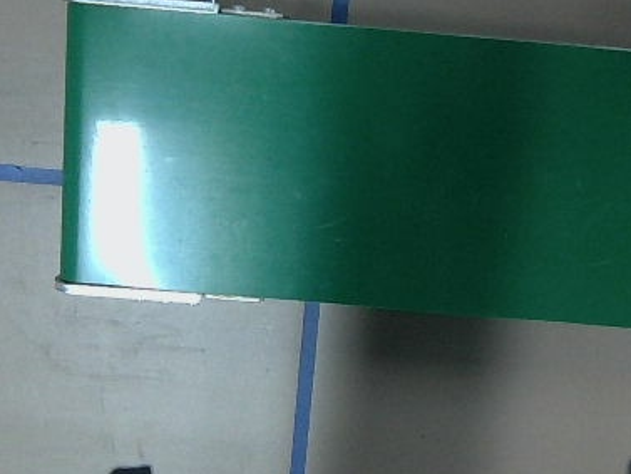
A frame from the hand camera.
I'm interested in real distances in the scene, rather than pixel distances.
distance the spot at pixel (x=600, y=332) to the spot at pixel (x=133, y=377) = 30.7 centimetres.
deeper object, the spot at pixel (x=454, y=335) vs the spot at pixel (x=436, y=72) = The spot at pixel (x=454, y=335).
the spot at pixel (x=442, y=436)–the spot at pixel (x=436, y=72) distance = 25.2 centimetres.
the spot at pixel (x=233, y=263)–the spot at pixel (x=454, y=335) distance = 16.6 centimetres.
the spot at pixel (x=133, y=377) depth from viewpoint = 51.7 centimetres.
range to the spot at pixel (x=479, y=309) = 42.7 centimetres.
